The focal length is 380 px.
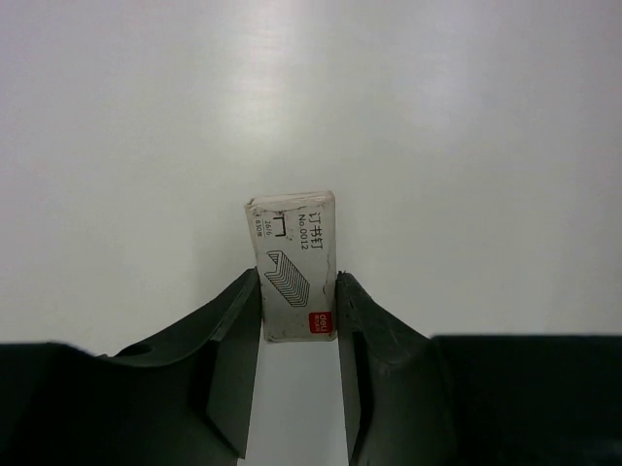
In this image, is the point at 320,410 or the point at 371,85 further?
the point at 320,410

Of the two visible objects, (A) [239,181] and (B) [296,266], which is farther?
(A) [239,181]

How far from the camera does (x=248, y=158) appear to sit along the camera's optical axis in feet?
0.617

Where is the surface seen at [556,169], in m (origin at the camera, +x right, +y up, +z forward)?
(0.132, 0.035, 0.206)

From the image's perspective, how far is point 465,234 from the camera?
205mm

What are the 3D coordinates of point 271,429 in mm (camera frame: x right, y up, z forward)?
(-24, -111, 214)

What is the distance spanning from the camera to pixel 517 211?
208 mm

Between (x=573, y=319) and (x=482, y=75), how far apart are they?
0.152 meters

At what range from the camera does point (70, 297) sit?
19.0cm

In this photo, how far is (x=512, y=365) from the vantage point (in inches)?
1.28

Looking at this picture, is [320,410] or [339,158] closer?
[339,158]

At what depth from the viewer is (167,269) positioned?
0.633 ft

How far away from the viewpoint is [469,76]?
193 millimetres

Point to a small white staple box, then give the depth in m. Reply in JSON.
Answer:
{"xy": [293, 257], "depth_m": 0.130}

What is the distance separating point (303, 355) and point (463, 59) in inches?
6.93

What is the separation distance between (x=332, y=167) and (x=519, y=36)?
0.116m

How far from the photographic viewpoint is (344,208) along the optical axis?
0.648ft

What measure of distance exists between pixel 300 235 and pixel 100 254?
120 millimetres
